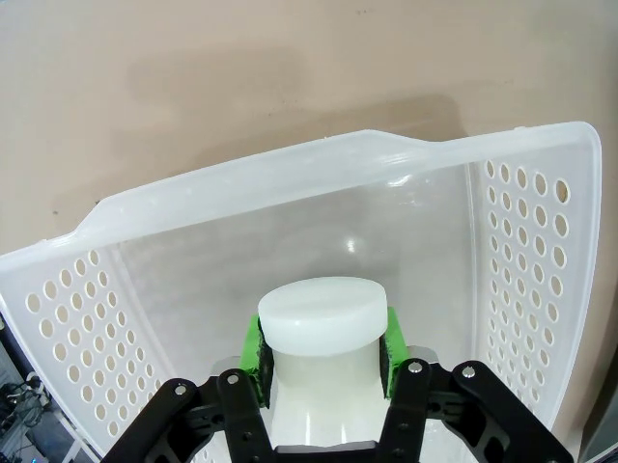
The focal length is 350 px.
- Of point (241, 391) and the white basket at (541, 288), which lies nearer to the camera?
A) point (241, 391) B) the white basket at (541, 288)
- A
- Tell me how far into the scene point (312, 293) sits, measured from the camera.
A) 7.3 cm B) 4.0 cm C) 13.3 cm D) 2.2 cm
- C
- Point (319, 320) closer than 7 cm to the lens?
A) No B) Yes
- A
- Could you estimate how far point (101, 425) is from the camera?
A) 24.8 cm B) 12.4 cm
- B
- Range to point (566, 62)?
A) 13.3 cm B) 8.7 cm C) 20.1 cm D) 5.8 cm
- A
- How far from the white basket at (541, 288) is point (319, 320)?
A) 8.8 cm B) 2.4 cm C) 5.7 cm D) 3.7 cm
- A
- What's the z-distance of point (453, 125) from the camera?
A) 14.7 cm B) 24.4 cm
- A
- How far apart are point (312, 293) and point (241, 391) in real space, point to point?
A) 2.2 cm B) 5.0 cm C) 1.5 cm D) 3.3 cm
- B
